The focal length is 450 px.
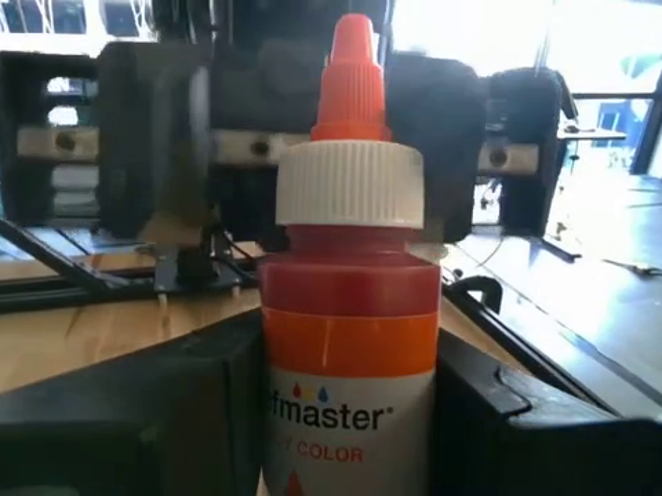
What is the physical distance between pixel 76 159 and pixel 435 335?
0.400ft

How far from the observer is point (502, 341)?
588mm

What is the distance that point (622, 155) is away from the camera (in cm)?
442.7

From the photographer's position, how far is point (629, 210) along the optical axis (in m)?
3.810

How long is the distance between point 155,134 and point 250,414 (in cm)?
8.6

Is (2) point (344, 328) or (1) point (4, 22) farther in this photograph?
(1) point (4, 22)

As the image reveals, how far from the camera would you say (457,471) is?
0.074 m

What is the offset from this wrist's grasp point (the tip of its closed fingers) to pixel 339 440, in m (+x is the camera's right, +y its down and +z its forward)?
(-0.001, 0.013, -0.037)

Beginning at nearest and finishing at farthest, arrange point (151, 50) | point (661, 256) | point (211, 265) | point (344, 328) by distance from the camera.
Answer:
1. point (344, 328)
2. point (151, 50)
3. point (211, 265)
4. point (661, 256)

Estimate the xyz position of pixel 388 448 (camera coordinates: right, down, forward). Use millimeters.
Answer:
(9, 33, 74)

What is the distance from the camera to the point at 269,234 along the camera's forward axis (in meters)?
0.163

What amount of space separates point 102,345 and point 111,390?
0.561m

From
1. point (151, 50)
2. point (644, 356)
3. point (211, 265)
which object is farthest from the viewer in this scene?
point (644, 356)

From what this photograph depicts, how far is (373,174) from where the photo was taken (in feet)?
0.249

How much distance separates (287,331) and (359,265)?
0.017 metres

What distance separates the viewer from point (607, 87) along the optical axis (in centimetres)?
414.1

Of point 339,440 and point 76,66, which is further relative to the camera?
point 76,66

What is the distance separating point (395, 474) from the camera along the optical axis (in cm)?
7.5

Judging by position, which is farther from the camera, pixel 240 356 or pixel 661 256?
pixel 661 256

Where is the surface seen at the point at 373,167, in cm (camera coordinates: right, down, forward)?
(0.7, -1.4, 7.6)

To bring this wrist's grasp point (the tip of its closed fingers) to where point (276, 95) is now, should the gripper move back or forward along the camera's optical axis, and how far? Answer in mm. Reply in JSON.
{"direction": "forward", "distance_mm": 43}

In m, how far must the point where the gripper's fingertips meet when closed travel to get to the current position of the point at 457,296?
0.600

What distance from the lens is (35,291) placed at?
2.015 feet

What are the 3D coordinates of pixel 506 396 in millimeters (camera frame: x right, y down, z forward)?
(25, 21, 66)

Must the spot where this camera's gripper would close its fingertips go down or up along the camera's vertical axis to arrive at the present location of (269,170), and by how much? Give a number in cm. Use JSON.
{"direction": "up", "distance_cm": 4.5}

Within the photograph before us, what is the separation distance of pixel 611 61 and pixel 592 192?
113.1cm

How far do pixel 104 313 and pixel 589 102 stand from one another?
4.638m
